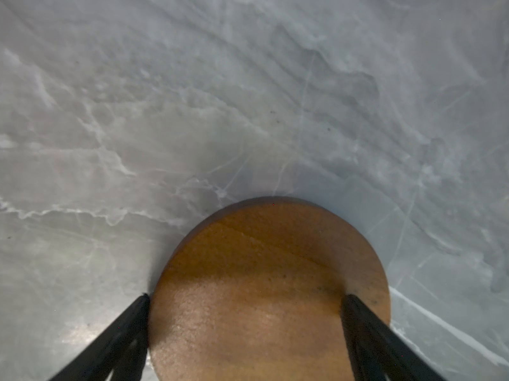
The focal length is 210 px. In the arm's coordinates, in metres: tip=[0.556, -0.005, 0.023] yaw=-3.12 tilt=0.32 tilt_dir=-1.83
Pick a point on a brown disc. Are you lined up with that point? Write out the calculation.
Brown disc: at (266, 264)
Spot straight below the gripper: (248, 306)
Offset right in the picture ≈ 0.007 m
Offset up in the picture ≈ 0.020 m
Picture right, in the arm's axes = (cos(yaw), sin(yaw)) = (cos(-3.12), sin(-3.12)) = (-1.000, -0.022)
Picture up, in the arm's axes = (-sin(yaw), cos(yaw)) = (0.022, -1.000)
Move = offset right × picture right + offset up × picture up = 0.007 × (-1.000, -0.022) + 0.020 × (0.022, -1.000) = (-0.007, -0.020) m
New position = tip + move = (0.556, -0.005) + (-0.007, -0.020) = (0.549, -0.025) m
Length of the move = √((-0.007)² + (-0.020)²) = 0.021 m
Lined up (within 0.02 m)? 0.021 ≥ 0.02, so no
